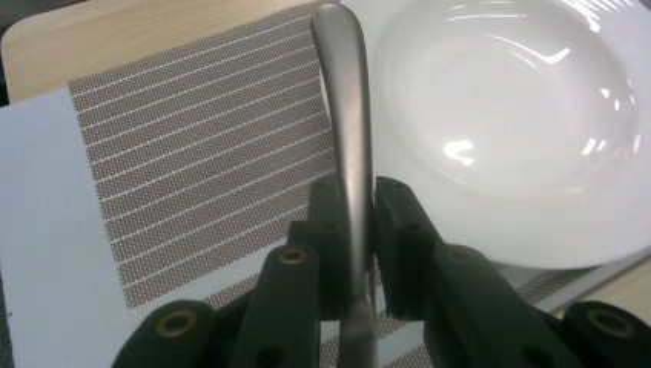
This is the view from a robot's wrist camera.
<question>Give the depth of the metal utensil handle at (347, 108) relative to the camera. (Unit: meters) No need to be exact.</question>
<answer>About 0.10 m from the camera.</answer>
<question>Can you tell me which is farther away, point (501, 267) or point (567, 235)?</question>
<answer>My answer is point (501, 267).</answer>
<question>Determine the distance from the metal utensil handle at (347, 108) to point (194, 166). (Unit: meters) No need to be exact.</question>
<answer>That's roughly 0.13 m.</answer>
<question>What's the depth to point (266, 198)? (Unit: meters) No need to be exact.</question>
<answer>Looks like 0.19 m.</answer>
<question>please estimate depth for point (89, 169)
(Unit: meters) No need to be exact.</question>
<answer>Depth: 0.19 m.</answer>
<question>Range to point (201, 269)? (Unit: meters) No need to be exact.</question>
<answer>Around 0.18 m.</answer>
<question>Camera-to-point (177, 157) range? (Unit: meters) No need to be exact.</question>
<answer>That's 0.20 m.</answer>
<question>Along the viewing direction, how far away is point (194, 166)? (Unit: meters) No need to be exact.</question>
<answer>Somewhere near 0.20 m.</answer>
